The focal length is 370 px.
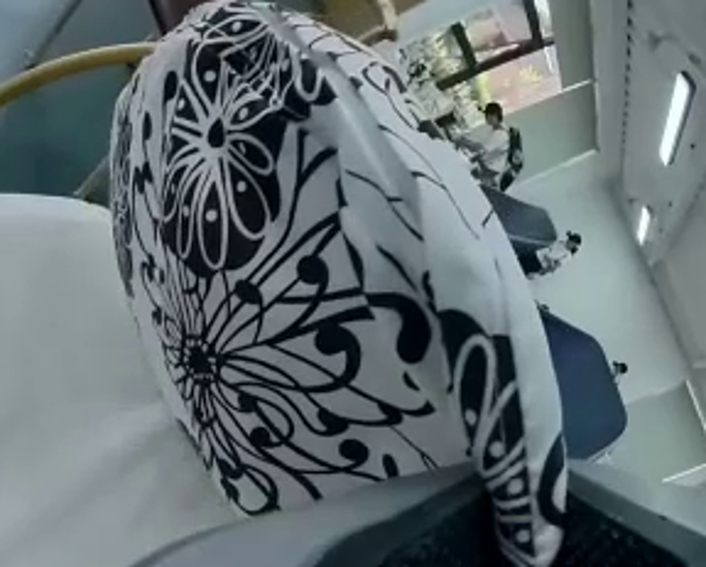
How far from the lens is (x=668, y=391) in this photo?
12.155ft

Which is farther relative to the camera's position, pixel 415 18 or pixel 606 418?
pixel 415 18

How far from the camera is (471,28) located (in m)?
3.27

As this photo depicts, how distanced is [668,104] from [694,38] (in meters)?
1.08

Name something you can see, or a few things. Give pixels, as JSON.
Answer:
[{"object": "cushion", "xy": [302, 300]}]

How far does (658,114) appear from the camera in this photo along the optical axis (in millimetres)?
2922

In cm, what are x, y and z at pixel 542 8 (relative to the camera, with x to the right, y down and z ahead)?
(169.6, -291.9, 297.2)

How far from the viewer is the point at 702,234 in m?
2.84

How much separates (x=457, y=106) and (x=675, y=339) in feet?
14.41

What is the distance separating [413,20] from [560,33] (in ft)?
5.74

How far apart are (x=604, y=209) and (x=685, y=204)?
5.344ft

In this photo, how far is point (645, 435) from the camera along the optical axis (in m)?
3.74

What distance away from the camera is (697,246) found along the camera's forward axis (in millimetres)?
3060

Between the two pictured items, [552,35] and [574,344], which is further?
[552,35]

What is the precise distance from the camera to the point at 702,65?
175.5cm

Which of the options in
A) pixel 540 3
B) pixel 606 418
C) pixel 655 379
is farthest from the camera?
pixel 655 379

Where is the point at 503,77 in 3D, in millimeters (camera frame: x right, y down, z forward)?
(1613, -2503, 3837)

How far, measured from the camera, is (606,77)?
349.8 centimetres
